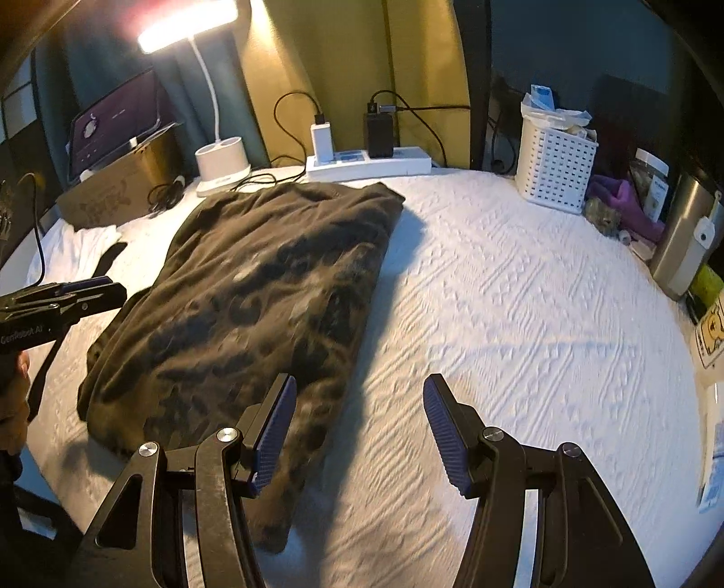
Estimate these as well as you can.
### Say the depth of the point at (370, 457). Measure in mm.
142

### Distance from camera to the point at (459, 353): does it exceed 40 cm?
no

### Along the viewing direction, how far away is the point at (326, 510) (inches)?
4.8

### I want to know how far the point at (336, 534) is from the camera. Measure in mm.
113

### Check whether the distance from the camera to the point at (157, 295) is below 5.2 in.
no

